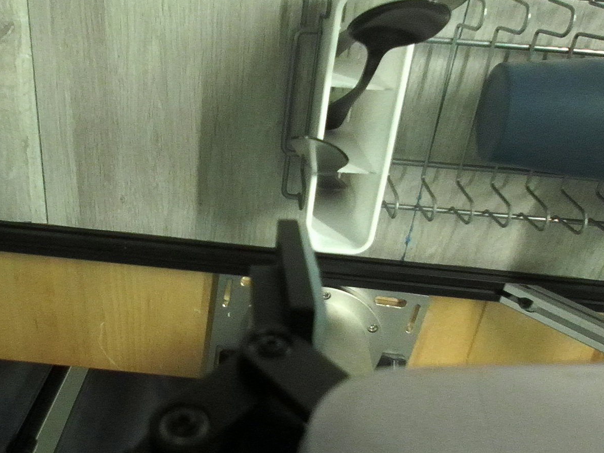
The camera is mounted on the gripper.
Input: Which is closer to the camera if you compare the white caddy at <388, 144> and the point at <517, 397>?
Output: point at <517, 397>
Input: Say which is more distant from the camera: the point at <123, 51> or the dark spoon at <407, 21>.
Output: point at <123, 51>
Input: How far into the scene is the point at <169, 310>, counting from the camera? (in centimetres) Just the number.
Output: 50.1
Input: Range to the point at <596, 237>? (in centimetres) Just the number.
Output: 47.8
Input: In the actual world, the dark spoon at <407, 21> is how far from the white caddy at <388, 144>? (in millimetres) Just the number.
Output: 102
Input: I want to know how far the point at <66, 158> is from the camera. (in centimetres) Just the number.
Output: 42.9
